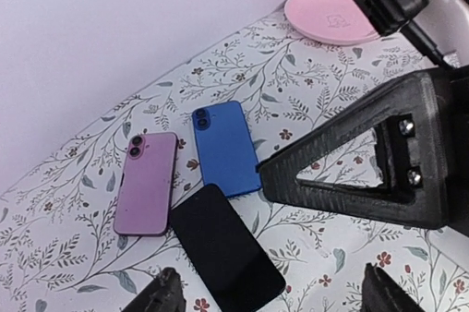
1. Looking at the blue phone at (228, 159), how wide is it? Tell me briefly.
Maybe 69 mm.
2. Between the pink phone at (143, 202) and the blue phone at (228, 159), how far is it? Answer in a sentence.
It comes to 118 mm.
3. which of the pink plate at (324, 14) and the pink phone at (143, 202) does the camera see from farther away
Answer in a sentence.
The pink plate is farther.
